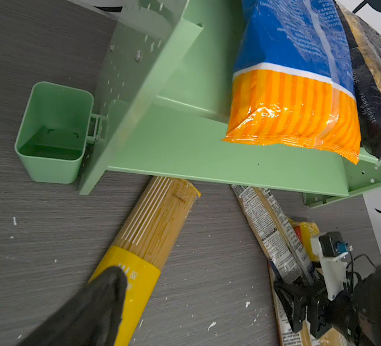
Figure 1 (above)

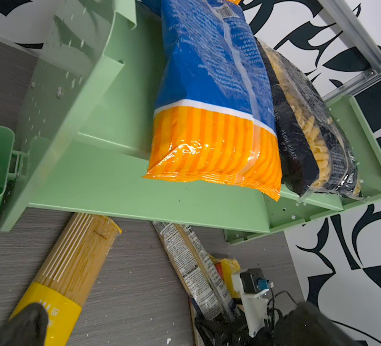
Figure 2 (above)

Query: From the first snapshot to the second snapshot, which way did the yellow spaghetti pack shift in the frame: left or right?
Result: Left
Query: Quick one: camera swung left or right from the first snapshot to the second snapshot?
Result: Right
